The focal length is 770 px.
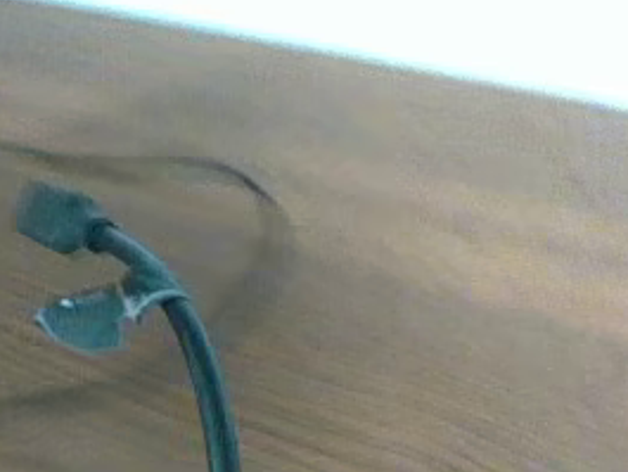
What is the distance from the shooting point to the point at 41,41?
19.42 inches

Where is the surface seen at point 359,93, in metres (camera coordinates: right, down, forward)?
(0.024, -0.079, 0.438)

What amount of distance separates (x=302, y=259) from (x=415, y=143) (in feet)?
0.309

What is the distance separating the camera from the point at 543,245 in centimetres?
36.2

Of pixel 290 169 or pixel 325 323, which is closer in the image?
pixel 325 323

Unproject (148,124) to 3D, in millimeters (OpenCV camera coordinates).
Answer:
(-95, -63, 434)

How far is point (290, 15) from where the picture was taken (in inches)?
17.96

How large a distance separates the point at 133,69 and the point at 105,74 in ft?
0.058

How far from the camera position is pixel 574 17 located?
0.394 metres

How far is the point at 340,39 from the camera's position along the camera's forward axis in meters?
0.456

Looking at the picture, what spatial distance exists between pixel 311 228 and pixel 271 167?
0.157 ft

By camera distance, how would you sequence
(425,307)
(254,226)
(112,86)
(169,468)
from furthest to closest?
(112,86)
(254,226)
(425,307)
(169,468)

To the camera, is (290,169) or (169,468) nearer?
(169,468)

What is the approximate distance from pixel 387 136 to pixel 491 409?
0.163 meters

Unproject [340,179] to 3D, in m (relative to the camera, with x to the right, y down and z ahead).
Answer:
(0.012, -0.028, 0.397)

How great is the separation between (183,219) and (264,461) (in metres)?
0.137

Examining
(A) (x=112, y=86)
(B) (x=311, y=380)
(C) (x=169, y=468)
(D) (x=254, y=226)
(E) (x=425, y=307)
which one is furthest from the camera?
(A) (x=112, y=86)

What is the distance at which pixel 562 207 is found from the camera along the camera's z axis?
0.376 metres

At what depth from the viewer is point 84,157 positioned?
0.420 m

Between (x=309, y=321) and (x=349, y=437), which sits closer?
(x=349, y=437)

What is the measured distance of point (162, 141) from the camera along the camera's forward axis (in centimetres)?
42.4

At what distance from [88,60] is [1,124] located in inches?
2.76

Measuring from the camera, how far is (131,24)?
49.7 cm
